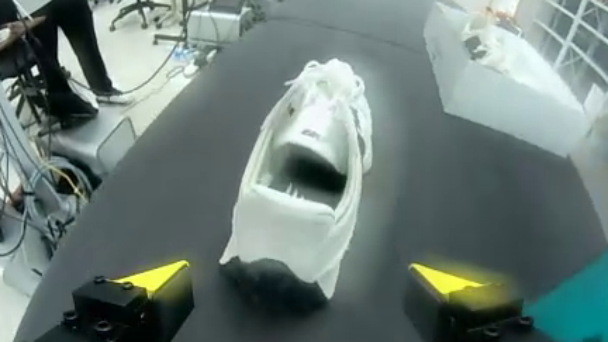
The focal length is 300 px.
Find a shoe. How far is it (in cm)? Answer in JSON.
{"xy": [310, 158], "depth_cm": 23.2}
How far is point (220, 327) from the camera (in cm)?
19.1
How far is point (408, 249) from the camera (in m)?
0.256
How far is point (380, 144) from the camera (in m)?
0.356
